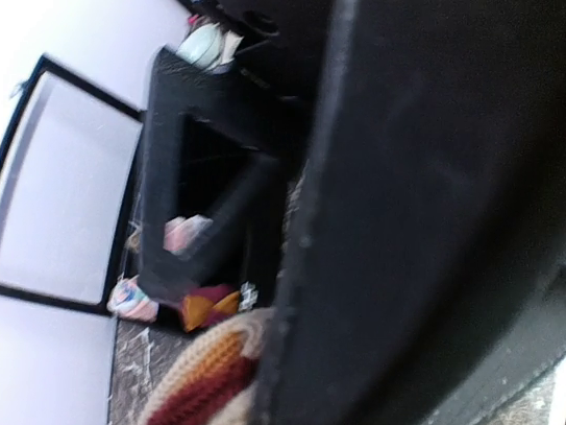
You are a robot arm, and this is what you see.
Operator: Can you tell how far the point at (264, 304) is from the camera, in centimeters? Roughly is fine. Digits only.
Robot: 43
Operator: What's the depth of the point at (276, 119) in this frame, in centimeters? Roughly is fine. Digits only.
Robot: 13
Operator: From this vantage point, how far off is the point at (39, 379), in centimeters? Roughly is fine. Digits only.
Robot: 47
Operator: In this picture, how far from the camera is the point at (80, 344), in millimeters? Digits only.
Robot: 562
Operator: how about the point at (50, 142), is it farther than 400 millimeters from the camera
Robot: yes
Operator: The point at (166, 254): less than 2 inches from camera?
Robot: no
